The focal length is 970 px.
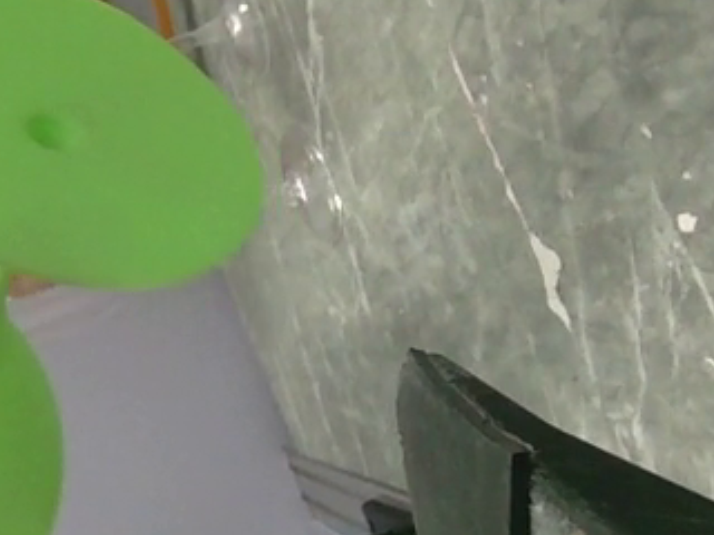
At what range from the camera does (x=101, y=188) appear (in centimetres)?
14.6

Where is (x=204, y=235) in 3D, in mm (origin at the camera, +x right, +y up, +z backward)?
(-25, 5, -152)

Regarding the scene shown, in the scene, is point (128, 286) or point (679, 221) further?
point (679, 221)

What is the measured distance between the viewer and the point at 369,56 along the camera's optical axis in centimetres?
43.0

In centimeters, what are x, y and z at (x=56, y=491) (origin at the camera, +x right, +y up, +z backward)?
(-7.0, -5.2, -21.6)

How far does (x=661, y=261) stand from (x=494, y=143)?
0.274ft

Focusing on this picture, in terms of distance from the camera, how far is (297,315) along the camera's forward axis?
68.8 cm

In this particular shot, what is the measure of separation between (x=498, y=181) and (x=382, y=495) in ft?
1.14

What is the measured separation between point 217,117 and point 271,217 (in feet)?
1.60

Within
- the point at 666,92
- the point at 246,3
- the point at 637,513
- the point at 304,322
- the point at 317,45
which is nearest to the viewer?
the point at 637,513

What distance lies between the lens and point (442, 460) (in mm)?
125

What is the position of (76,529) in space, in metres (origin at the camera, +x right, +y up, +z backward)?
(-0.241, -0.226, -0.808)

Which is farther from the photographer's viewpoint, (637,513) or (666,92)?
(666,92)

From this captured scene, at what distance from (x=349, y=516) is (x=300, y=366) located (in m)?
0.13

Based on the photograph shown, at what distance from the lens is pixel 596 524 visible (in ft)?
0.28

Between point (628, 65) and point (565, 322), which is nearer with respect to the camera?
point (628, 65)

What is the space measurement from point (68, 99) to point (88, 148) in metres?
0.01

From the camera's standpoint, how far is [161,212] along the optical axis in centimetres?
15.0

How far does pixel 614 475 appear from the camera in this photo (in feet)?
0.33

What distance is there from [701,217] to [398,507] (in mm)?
404

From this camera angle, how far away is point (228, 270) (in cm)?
82.3

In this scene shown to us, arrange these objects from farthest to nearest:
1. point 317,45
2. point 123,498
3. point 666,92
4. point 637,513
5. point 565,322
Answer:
point 123,498 → point 317,45 → point 565,322 → point 666,92 → point 637,513

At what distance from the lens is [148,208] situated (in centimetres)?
14.9
